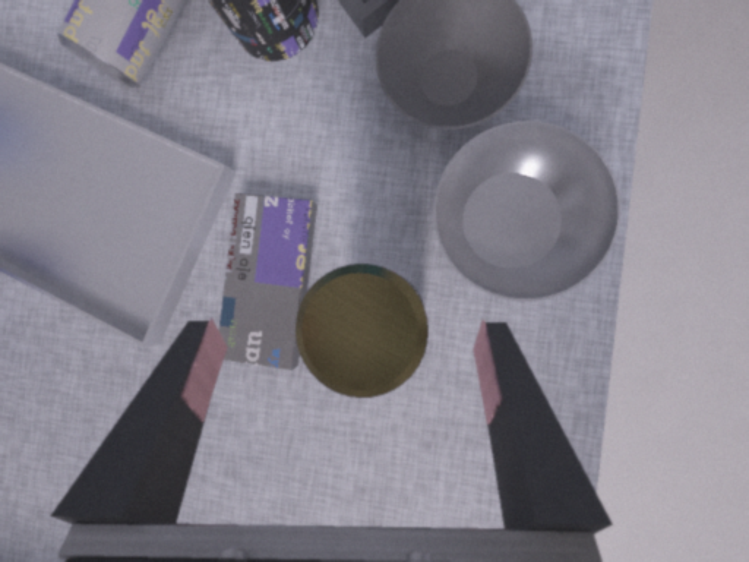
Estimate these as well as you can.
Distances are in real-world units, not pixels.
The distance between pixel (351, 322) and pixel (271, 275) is 0.142 meters.
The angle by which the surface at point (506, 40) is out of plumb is 42°.
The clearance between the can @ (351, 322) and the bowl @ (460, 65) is 0.096 meters.
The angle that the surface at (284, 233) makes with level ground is 0°.
